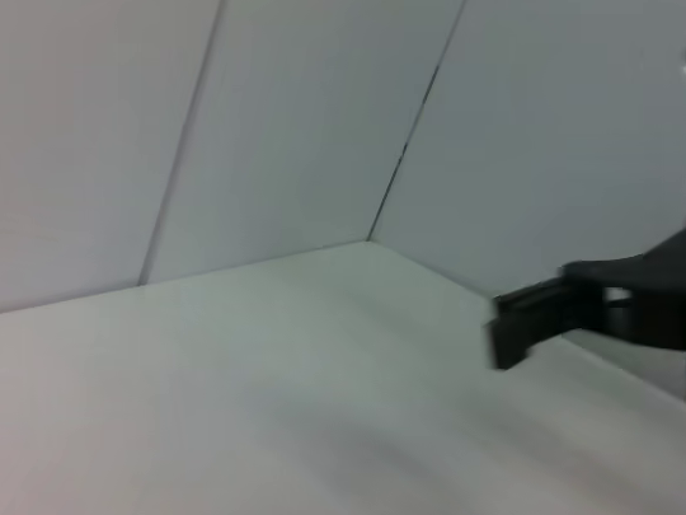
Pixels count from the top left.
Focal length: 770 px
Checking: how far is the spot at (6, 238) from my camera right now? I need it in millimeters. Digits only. 459
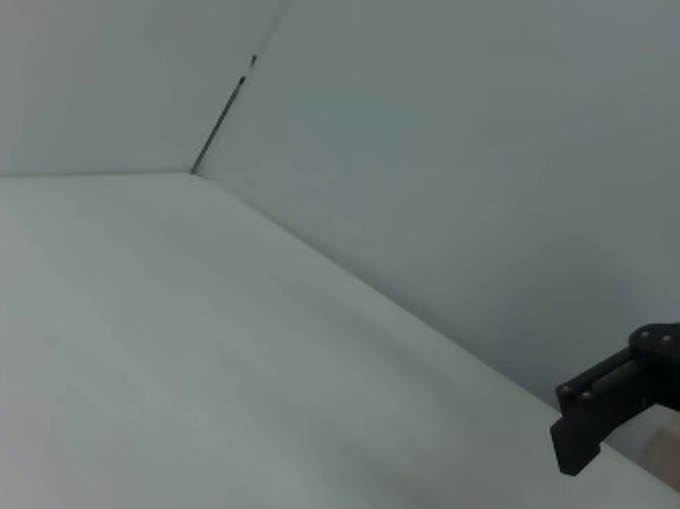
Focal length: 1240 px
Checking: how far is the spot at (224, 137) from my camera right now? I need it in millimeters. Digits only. 904
